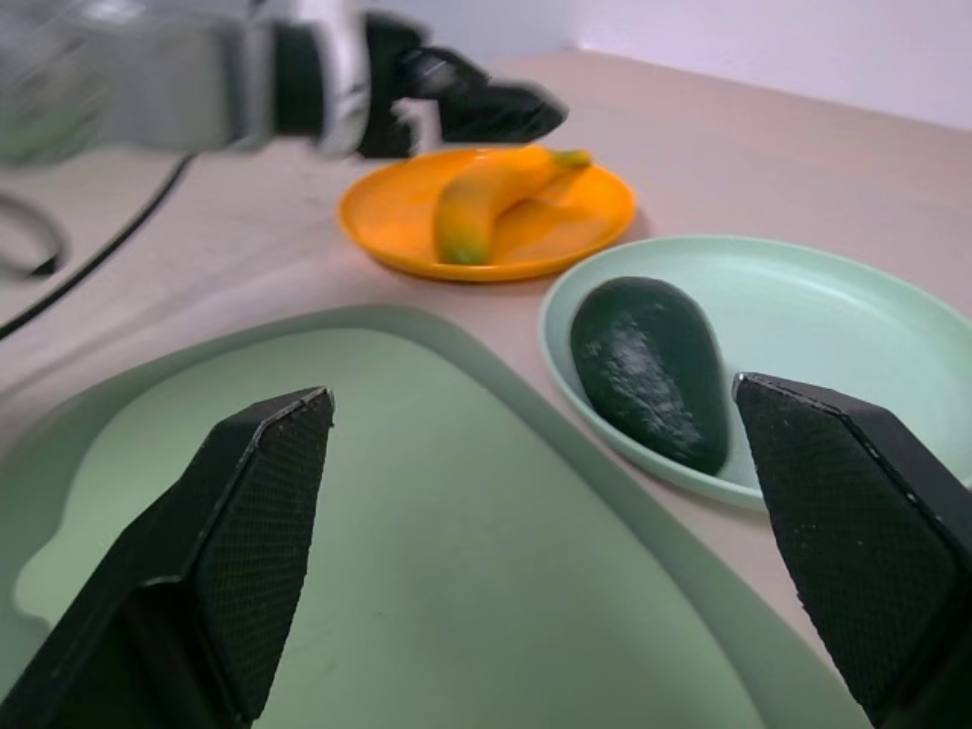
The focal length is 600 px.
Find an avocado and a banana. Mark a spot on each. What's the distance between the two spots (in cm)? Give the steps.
Avocado: at (643, 340), depth ~ 23.9 cm
Banana: at (501, 181), depth ~ 39.3 cm
Offset across the image ~ 12.2 cm
Depth offset = 39.3 - 23.9 = 15.4 cm
Total distance = sqrt(offset across the image**2 + depth offset**2) = sqrt(12.2**2 + 15.4**2) = 19.6 cm
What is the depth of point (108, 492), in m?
0.243
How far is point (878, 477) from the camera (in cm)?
6.7
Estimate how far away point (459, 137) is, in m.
0.309
